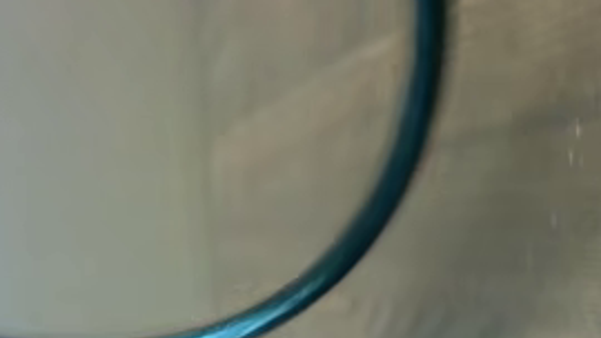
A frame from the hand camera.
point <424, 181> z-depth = 39 cm
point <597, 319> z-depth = 25 cm
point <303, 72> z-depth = 58 cm
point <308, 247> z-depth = 57 cm
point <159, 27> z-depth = 94 cm
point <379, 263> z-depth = 44 cm
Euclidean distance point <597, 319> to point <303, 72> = 36 cm
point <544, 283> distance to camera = 28 cm
